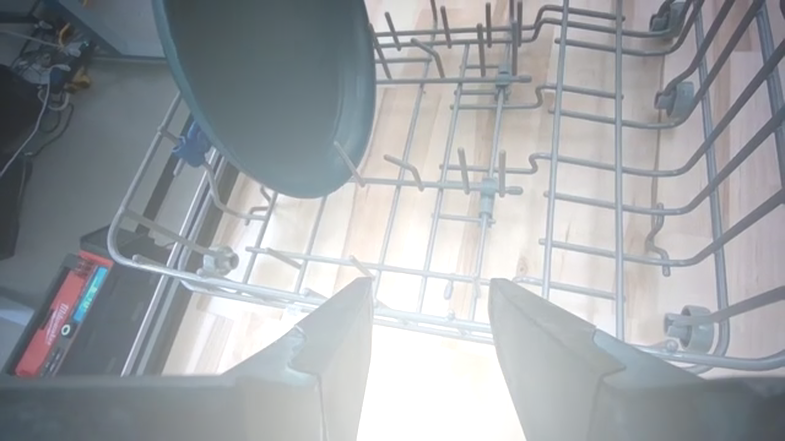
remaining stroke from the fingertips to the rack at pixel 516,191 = 19.1 centimeters.
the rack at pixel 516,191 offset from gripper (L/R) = 7.9 centimeters to the right.
